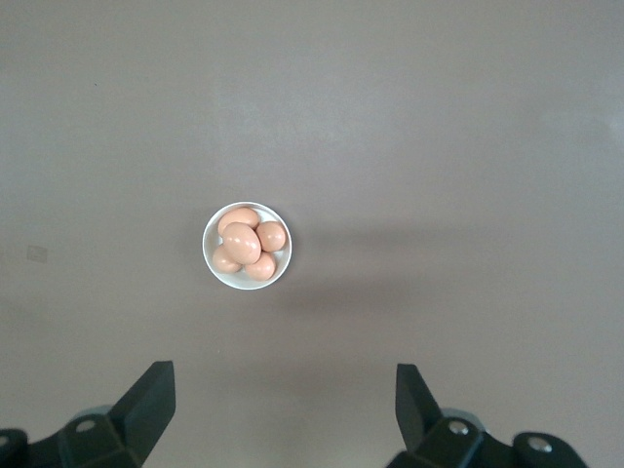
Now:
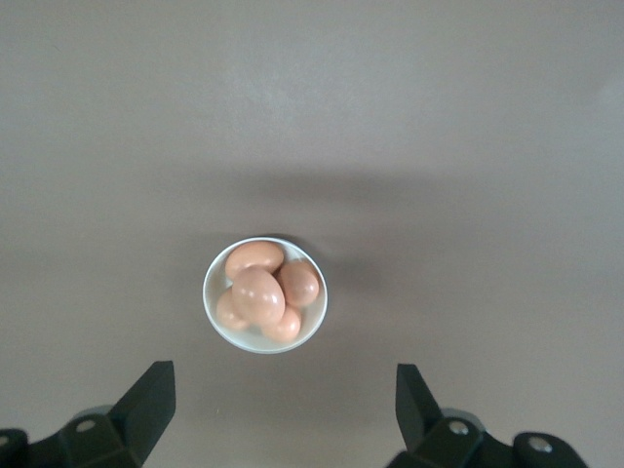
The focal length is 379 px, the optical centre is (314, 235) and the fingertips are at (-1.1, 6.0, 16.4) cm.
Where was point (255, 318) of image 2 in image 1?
[240, 259]
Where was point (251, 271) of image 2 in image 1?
[236, 224]
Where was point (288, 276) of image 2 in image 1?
[262, 229]
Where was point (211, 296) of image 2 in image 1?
[208, 248]
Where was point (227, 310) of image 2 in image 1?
[220, 257]
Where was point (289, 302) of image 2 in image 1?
[264, 249]
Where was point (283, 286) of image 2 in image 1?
[259, 236]
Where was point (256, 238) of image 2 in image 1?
[239, 202]
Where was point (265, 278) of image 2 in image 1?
[247, 230]
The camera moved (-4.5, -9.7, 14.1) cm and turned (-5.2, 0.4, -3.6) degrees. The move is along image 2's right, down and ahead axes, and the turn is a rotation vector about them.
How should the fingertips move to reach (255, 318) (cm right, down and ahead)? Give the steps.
Match in image 1: (240, 259)
Lens distortion: small
Without the rotation = (240, 259) rotated by (5.2, -0.4, 3.6) degrees = (237, 220)
Parallax in y = 220 - 318 = -98 px
Pixels from centre = 220 - 235 = -15 px
Depth = (focal length * move down - pixels from centre * move ahead) / parallax = (379 * (-9.7) - (-15) * 14.1) / (-98) = (-3676.3 - (-211.5)) / (-98) = -3464.8 / (-98) = 35.4 cm
Right of the camera = (x - centre x) * depth / focal length = (255 - 314) * 35.4 / 379 = -5.5 cm
Down from the camera = (y - centre y) * depth / focal length = (318 - 235) * 35.4 / 379 = 7.8 cm
From the fingertips = (right, down, depth) - fingertips = (-5.5, 7.8, 35.4) - (-1.1, 6.0, 16.4) = (-4.4, 1.8, 19.0) cm
Would the fingertips close on that exact spot? no
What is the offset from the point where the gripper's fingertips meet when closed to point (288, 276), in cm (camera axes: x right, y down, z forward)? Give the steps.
Match in image 1: (262, 229)
Lens distortion: small
Without the rotation = (262, 229) rotated by (5.2, -0.4, 3.6) degrees = (261, 191)
Parallax in y = 191 - 276 = -85 px
Pixels from centre = 191 - 235 = -44 px
Depth = (focal length * move down - pixels from centre * move ahead) / parallax = (379 * (-9.7) - (-44) * 14.1) / (-85) = (-3676.3 - (-620.4)) / (-85) = -3055.9 / (-85) = 36.0 cm
Right of the camera = (x - centre x) * depth / focal length = (288 - 314) * 36.0 / 379 = -2.5 cm
Down from the camera = (y - centre y) * depth / focal length = (276 - 235) * 36.0 / 379 = 3.9 cm
From the fingertips = (right, down, depth) - fingertips = (-2.5, 3.9, 36.0) - (-1.1, 6.0, 16.4) = (-1.4, -2.1, 19.6) cm
Would the fingertips close on that exact spot? no
